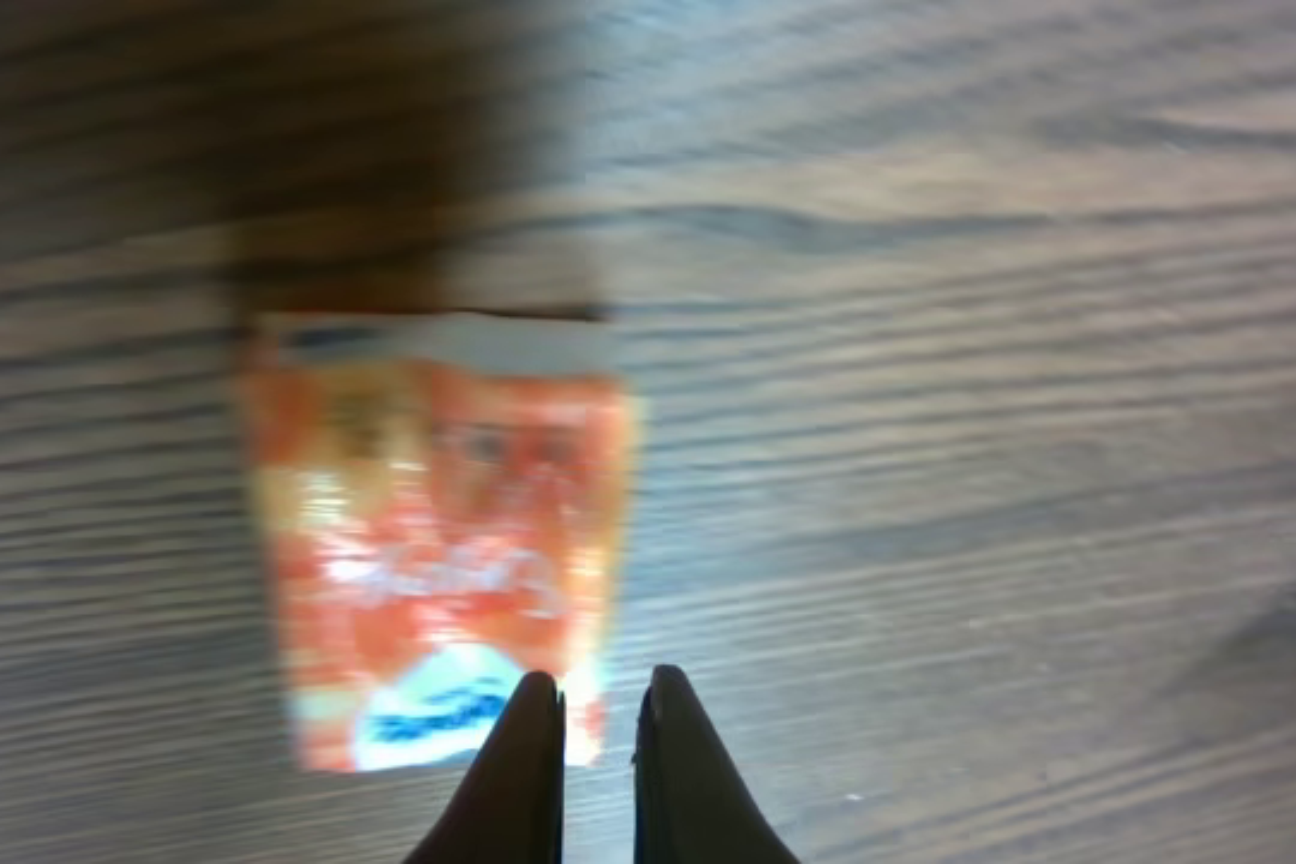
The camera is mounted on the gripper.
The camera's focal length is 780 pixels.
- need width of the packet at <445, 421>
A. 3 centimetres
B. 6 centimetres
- B. 6 centimetres
